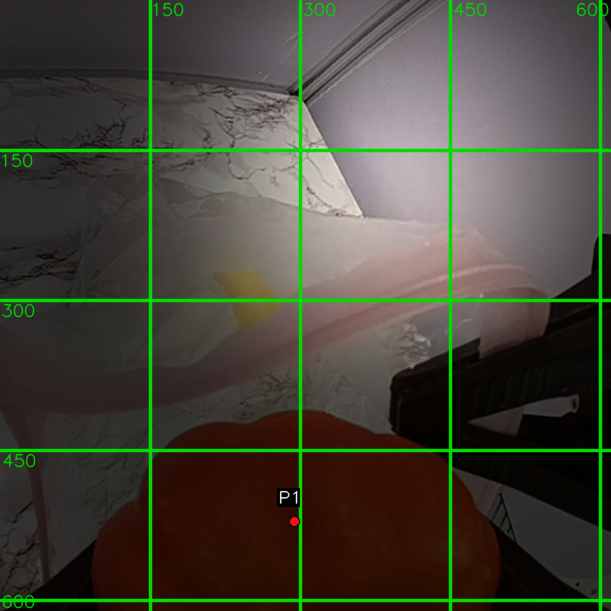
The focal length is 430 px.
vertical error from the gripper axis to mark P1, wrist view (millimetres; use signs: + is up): 33
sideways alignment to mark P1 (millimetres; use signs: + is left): 1
